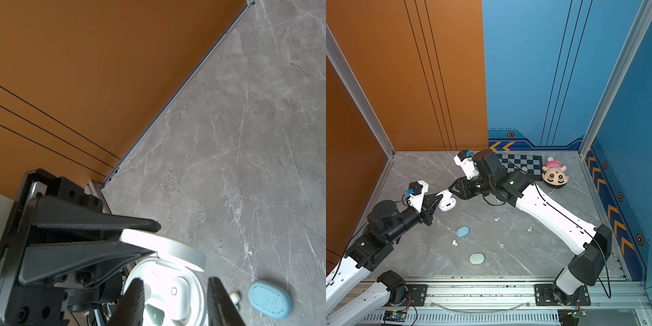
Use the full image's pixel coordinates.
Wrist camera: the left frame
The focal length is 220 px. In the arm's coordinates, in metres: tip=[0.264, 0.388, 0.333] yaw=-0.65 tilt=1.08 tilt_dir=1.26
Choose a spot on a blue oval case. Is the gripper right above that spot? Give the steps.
Blue oval case: at (269, 299)
Going straight down, the gripper lands at: (281, 291)
Gap right in the picture ≈ -0.018 m
Gap up in the picture ≈ -0.010 m
Picture right, in the arm's axes = (cos(yaw), sin(yaw)) = (cos(-0.65), sin(-0.65)) = (0.796, -0.605)
Picture up, in the arm's axes = (-sin(yaw), cos(yaw)) = (0.605, 0.796)
Move = gap right × picture right + gap up × picture up = -0.018 × (0.796, -0.605) + (-0.010) × (0.605, 0.796) = (-0.020, 0.003) m
Goal = tip + move = (0.264, 0.388) + (-0.020, 0.003) = (0.244, 0.391) m
Length of the move = √((-0.020)² + 0.003²) = 0.02022 m
Lined up (within 0.02 m)? 0.02022 ≥ 0.02, so no
